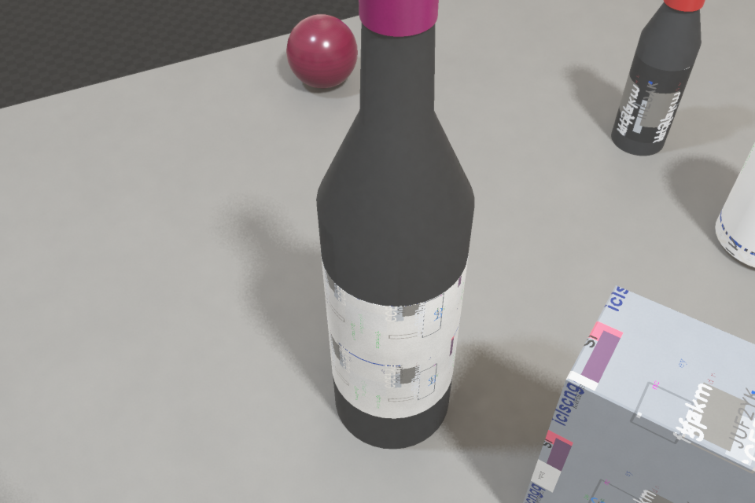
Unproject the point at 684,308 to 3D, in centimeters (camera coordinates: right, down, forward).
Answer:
(22.5, 4.2, 54.3)

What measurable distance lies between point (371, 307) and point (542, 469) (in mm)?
124

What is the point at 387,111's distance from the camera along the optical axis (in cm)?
29.9

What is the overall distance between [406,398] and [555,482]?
0.306 feet

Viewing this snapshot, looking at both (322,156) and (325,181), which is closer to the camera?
(325,181)

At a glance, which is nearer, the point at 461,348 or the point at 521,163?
the point at 461,348

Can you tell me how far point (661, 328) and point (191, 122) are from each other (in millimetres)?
488

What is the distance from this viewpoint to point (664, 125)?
2.070ft

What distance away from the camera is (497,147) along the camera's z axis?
663 mm

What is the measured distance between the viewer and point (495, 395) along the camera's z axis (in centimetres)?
49.7

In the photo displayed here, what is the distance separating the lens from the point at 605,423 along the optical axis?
325 mm

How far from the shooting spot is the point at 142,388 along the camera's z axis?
1.646ft

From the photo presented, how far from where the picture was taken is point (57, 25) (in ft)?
6.436

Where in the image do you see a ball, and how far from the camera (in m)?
[322,51], 0.671 m

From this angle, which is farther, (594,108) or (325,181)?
(594,108)

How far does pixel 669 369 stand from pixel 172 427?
0.312 metres

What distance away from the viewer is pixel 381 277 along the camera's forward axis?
343 mm

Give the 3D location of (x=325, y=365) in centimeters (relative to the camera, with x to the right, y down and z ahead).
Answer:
(-3.6, 7.9, 51.3)
